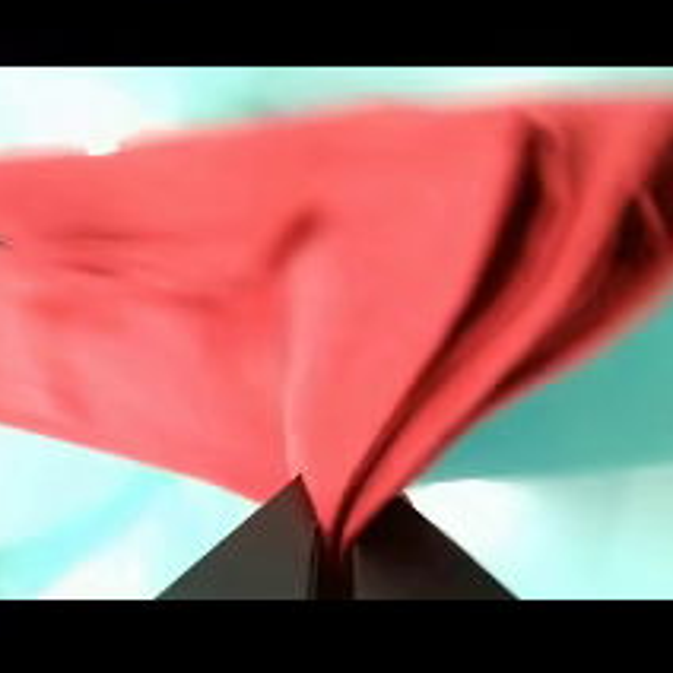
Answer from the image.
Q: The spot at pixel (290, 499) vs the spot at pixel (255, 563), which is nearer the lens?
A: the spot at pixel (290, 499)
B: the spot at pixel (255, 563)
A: B
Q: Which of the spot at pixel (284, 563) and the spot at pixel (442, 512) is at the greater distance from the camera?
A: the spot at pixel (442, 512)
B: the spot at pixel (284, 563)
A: A
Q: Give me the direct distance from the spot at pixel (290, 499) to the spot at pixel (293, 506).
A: 0.3 centimeters.
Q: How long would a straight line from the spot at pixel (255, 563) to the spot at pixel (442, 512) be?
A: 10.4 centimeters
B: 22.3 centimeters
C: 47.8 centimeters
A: B
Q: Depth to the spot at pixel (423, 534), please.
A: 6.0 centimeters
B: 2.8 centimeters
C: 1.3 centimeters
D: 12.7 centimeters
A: D
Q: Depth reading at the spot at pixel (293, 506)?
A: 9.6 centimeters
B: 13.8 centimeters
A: B
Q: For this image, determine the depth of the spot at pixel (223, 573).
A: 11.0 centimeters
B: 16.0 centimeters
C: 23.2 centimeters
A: A
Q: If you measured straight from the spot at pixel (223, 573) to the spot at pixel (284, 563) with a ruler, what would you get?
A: 1.0 centimeters.
